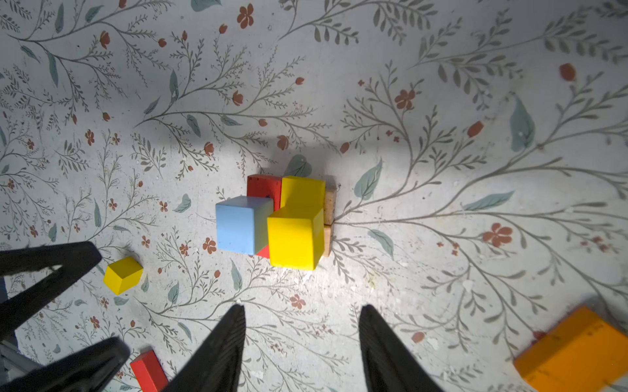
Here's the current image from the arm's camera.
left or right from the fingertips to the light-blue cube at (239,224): Left.
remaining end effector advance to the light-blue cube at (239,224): 0.057 metres.
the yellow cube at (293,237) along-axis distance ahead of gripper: 0.044 metres.
